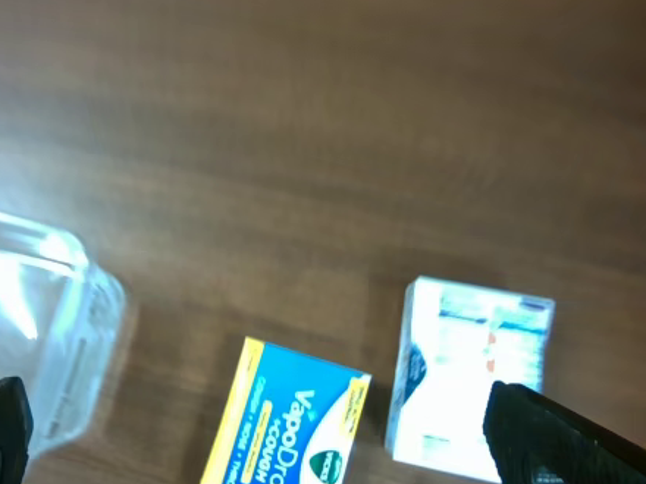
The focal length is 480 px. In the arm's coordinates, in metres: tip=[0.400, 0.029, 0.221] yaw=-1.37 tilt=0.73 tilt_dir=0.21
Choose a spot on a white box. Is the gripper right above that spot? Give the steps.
White box: at (466, 370)
Where the gripper would land: (274, 385)
Error right in the picture ≈ 0.110 m
Error up in the picture ≈ 0.009 m
Picture right, in the arm's axes = (cos(yaw), sin(yaw)) = (cos(-1.37), sin(-1.37)) = (0.199, -0.980)
Picture up, in the arm's axes = (-sin(yaw), cos(yaw)) = (0.980, 0.199)
Move = error right × picture right + error up × picture up = 0.110 × (0.199, -0.980) + 0.009 × (0.980, 0.199) = (0.031, -0.106) m
New position = tip + move = (0.400, 0.029) + (0.031, -0.106) = (0.431, -0.077) m
Distance to move = √(0.031² + (-0.106)²) = 0.110 m
Lined up (within 0.02 m)? 0.110 ≥ 0.02, so no
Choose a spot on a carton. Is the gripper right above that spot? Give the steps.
Carton: at (282, 429)
Where the gripper would land: (274, 385)
Error right in the picture ≈ 0.004 m
Error up in the picture ≈ -0.024 m
Picture right, in the arm's axes = (cos(yaw), sin(yaw)) = (cos(-1.37), sin(-1.37)) = (0.199, -0.980)
Picture up, in the arm's axes = (-sin(yaw), cos(yaw)) = (0.980, 0.199)
Move = error right × picture right + error up × picture up = 0.004 × (0.199, -0.980) + (-0.024) × (0.980, 0.199) = (-0.023, -0.009) m
New position = tip + move = (0.400, 0.029) + (-0.023, -0.009) = (0.377, 0.020) m
Distance to move = √((-0.023)² + (-0.009)²) = 0.025 m
Lined up (within 0.02 m)? 0.025 ≥ 0.02, so no
